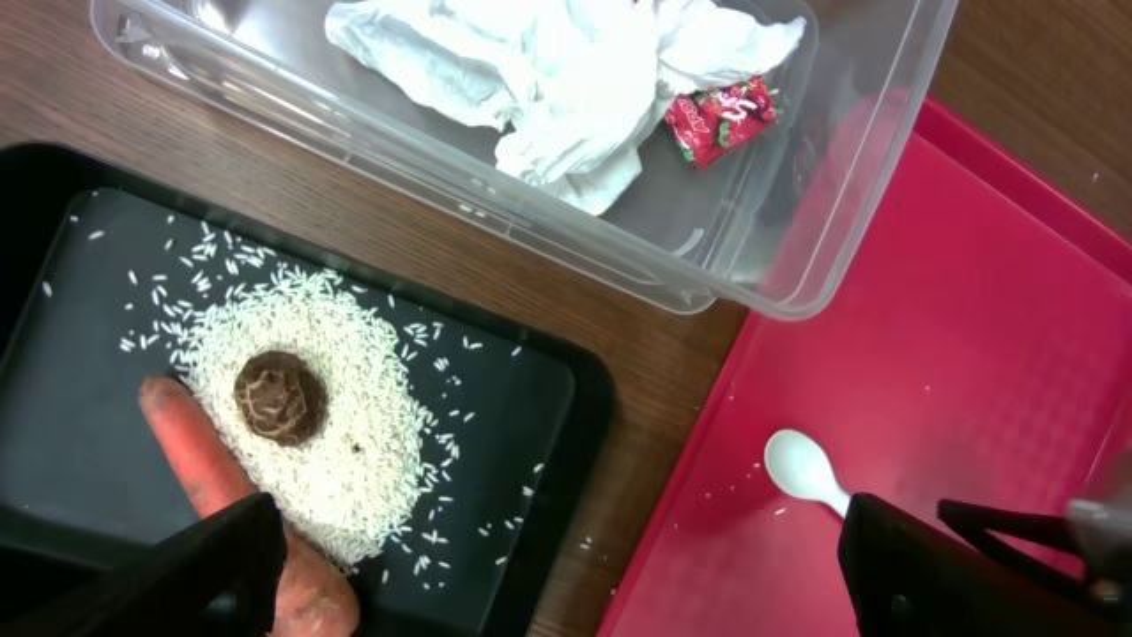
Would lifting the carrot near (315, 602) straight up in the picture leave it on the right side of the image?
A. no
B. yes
A
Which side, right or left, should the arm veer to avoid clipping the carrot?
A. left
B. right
B
